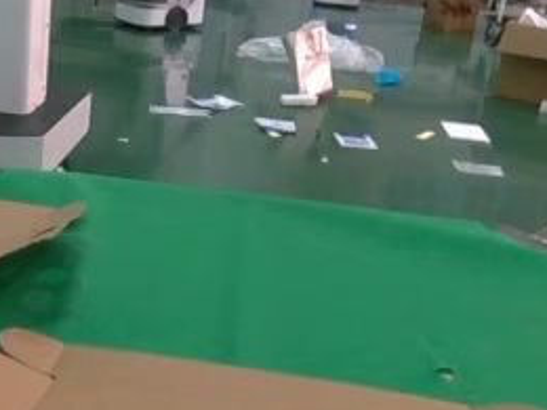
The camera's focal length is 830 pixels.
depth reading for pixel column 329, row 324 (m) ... 0.6
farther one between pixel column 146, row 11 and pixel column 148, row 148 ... pixel column 146, row 11
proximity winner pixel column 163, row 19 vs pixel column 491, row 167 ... pixel column 491, row 167
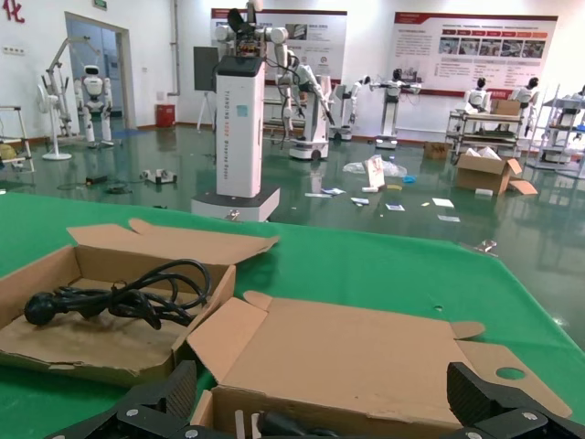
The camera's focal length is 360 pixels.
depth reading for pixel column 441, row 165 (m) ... 5.8
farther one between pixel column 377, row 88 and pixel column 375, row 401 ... pixel column 377, row 88
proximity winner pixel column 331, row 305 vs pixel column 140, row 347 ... pixel column 140, row 347
